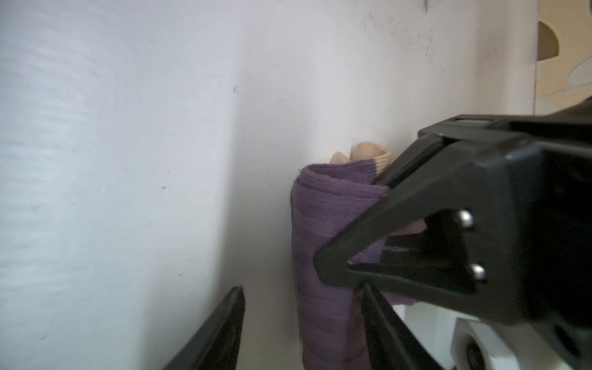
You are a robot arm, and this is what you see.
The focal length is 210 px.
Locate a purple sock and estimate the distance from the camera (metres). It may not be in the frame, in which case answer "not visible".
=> (308, 240), 0.102 m
